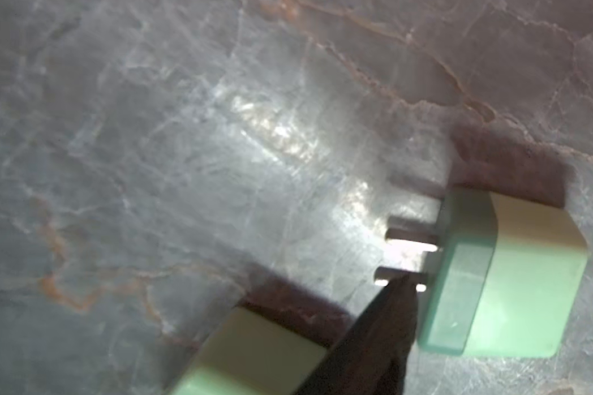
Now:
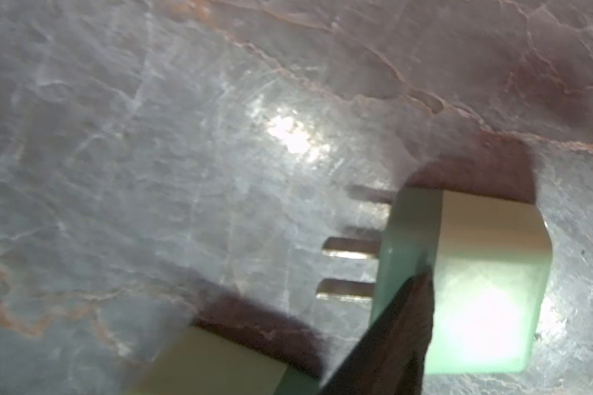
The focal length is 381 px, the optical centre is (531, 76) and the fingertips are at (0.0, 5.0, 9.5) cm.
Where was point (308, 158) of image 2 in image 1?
[369, 154]
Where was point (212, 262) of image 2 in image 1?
[266, 246]
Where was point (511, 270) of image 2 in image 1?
[556, 266]
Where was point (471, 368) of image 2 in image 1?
[506, 354]
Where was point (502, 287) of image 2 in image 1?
[546, 281]
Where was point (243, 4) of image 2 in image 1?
[329, 10]
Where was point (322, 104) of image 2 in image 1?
[388, 106]
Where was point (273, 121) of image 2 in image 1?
[341, 118]
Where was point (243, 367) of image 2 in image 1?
[290, 347]
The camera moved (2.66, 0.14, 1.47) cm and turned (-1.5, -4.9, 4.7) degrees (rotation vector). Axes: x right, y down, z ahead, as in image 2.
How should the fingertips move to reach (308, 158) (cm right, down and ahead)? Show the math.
In image 1: (369, 154)
Lens distortion: small
Corrected for the turn = (369, 154) rotated by (1.5, 4.9, -4.7) degrees = (413, 153)
Disparity in x = 413 - 308 = 105 px
Pixels from centre = 413 - 531 = -118 px
Depth = (focal length · move right - pixels from centre · move ahead) / disparity = (381 · 2.66 - (-118) · 1.47) / 105 = (1013.46 - (-173.46)) / 105 = 1186.92 / 105 = 11.3 cm
Right of the camera = (x - centre x) · depth / focal length = (308 - 531) · 11.3 / 381 = -6.6 cm
Down from the camera = (y - centre y) · depth / focal length = (158 - 76) · 11.3 / 381 = 2.4 cm
Offset = (right, down, depth) - fingertips = (-6.6, 2.4, 11.3) - (0.0, 5.0, 9.5) = (-6.6, -2.6, 1.8) cm
Between the fingers? no
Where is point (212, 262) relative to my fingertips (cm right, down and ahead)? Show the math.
In image 1: (266, 246)
Lens distortion: small
Corrected for the turn = (266, 246) rotated by (1.5, 4.9, -4.7) degrees = (328, 244)
Disparity in x = 328 - 212 = 116 px
Pixels from centre = 328 - 531 = -203 px
Depth = (focal length · move right - pixels from centre · move ahead) / disparity = (381 · 2.66 - (-203) · 1.47) / 116 = (1013.46 - (-298.41)) / 116 = 1311.87 / 116 = 11.3 cm
Right of the camera ≈ -9.5 cm
Down from the camera ≈ 5.2 cm
Offset = (right, down, depth) - fingertips = (-9.5, 5.2, 11.3) - (0.0, 5.0, 9.5) = (-9.5, 0.2, 1.8) cm
Between the fingers? no
